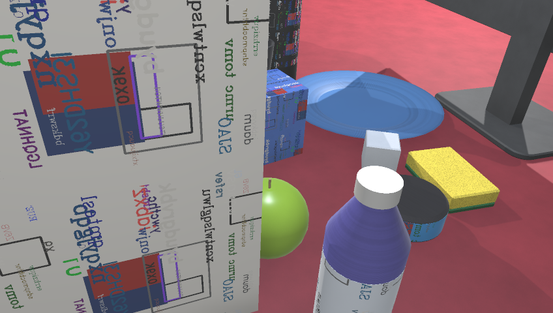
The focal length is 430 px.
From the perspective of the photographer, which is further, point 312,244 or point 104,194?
point 312,244

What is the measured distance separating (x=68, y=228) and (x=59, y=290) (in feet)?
0.17

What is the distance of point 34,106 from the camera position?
0.22 metres

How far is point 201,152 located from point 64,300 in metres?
0.14

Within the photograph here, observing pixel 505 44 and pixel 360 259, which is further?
pixel 505 44

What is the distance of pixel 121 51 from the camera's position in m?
0.22

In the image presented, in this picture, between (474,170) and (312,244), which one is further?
(474,170)

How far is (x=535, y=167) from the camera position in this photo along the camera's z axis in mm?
598

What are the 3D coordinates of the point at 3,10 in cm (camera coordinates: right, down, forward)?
(-12.2, -6.6, 19.2)

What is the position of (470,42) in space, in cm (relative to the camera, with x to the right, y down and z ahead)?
(48.8, -28.8, 107.7)

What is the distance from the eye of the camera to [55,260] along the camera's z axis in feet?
0.89

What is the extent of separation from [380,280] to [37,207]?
0.22m

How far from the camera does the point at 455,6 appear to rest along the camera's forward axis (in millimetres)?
797

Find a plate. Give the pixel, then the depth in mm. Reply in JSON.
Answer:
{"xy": [370, 104], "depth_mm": 735}

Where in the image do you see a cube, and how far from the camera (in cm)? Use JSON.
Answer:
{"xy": [381, 149], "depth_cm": 54.3}

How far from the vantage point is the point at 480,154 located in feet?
2.04

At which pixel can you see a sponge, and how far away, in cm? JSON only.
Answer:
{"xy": [453, 178], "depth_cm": 52.2}

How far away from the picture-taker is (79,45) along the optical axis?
211 millimetres

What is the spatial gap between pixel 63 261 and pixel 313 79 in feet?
1.95

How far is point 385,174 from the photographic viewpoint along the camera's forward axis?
0.28 m

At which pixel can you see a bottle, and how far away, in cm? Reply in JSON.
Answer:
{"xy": [364, 248], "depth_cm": 27.8}
